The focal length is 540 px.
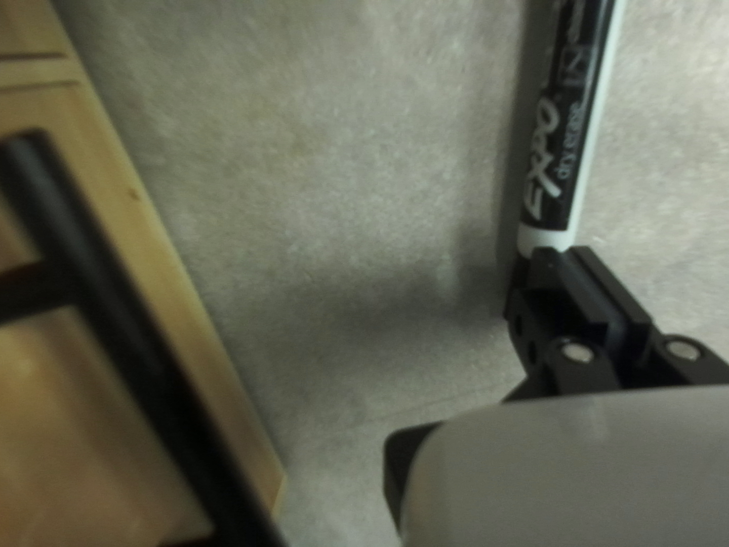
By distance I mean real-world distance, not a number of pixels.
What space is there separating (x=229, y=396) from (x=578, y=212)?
0.427ft

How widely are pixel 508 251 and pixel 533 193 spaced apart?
0.030m

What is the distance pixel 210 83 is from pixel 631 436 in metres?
0.149

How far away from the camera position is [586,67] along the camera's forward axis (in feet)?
0.466

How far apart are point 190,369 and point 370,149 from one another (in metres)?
0.090

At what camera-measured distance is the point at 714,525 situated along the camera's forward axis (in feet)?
0.216

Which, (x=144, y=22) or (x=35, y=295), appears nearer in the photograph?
(x=35, y=295)

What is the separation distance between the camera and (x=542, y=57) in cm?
16.0

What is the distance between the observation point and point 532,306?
0.143m

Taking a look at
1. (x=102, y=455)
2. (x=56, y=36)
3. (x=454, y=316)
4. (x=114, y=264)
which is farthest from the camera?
(x=454, y=316)

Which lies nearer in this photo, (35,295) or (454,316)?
(35,295)

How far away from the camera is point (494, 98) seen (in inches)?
6.50

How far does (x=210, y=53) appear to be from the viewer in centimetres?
16.6

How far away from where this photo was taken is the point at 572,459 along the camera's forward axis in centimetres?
7.6

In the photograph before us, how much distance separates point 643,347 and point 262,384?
13.8 cm

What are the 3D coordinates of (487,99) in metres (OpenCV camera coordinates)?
(0.037, -0.053, 0.165)

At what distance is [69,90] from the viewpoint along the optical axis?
0.511ft

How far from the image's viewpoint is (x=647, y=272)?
18.3cm

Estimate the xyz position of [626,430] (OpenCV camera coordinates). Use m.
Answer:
(0.039, 0.023, 0.080)

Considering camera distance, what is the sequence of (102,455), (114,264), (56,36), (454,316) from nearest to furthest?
(114,264), (102,455), (56,36), (454,316)

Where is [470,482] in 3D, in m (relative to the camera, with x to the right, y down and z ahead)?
(0.014, 0.029, 0.074)

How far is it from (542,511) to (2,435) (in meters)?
0.099

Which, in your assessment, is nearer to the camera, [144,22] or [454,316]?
[144,22]
